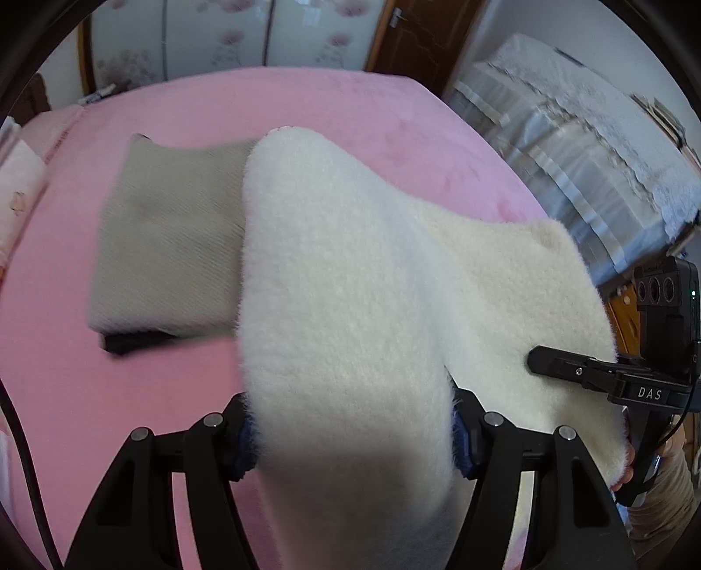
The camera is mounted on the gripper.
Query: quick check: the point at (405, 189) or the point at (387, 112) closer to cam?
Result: the point at (405, 189)
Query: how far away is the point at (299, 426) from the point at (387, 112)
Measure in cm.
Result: 93.0 cm
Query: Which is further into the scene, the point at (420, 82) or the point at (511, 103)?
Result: the point at (420, 82)
